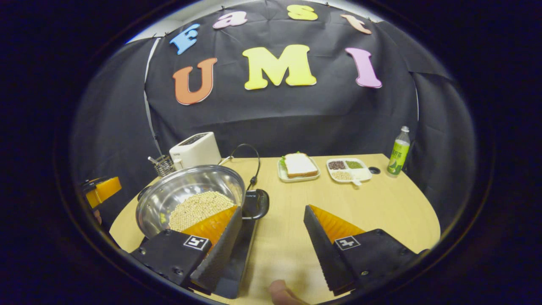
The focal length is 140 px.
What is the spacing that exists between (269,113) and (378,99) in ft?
2.08

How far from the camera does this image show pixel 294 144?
71.1 cm

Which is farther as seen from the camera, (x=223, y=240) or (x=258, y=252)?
(x=258, y=252)

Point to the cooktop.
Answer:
[241, 258]

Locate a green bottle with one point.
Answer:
(398, 151)

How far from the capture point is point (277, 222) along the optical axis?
0.983 feet

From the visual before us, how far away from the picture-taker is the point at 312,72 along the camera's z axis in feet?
1.79

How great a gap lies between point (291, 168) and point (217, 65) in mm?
722

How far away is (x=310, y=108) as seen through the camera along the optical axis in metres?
0.62

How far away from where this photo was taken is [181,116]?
0.64 meters

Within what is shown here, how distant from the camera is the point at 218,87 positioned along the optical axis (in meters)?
0.60

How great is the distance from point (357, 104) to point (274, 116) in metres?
0.46

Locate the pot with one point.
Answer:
(190, 199)

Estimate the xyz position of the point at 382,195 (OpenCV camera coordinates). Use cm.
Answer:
(34.6, 14.1, 30.8)

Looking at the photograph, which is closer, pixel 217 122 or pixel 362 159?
pixel 362 159

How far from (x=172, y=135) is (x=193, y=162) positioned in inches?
17.82

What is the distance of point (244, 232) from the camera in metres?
0.23

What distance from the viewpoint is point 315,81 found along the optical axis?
56.5 centimetres

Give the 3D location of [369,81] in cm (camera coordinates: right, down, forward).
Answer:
(52.4, -45.6, 47.8)

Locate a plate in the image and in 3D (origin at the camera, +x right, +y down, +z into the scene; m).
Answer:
[297,179], at (0.085, 0.088, 0.440)

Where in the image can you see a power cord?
(258, 163)

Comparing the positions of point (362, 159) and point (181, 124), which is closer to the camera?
point (362, 159)
